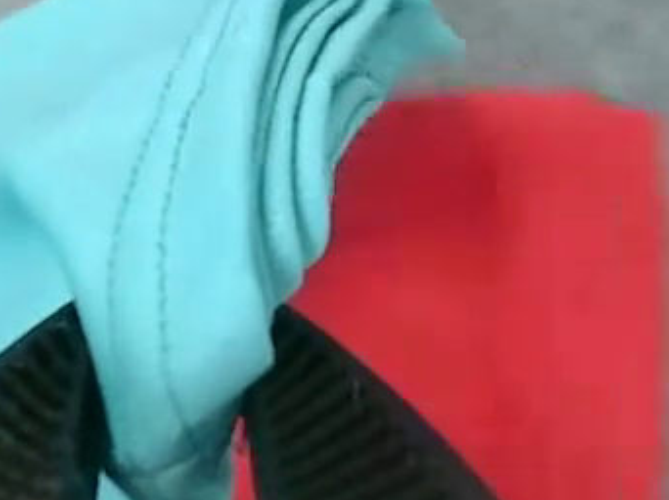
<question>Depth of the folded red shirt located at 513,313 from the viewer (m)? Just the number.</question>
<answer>0.25</answer>
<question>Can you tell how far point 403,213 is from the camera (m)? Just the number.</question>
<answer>0.26</answer>
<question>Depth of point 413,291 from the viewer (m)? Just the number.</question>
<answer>0.25</answer>
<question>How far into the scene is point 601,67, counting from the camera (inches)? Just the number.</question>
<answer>11</answer>
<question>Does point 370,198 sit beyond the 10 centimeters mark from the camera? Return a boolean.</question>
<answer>True</answer>
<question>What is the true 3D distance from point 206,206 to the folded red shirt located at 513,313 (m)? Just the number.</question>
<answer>0.15</answer>
